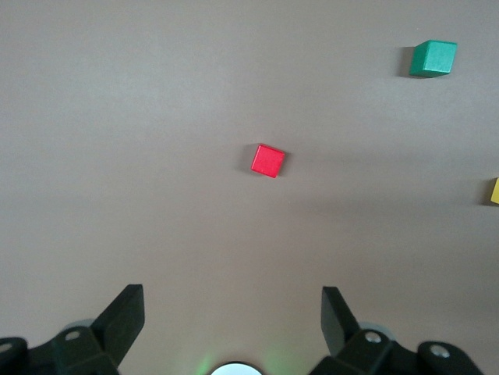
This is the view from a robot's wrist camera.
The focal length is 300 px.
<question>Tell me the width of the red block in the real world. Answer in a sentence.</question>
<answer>I'd estimate 5.2 cm.</answer>
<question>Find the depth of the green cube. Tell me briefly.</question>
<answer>Looks like 51.0 cm.</answer>
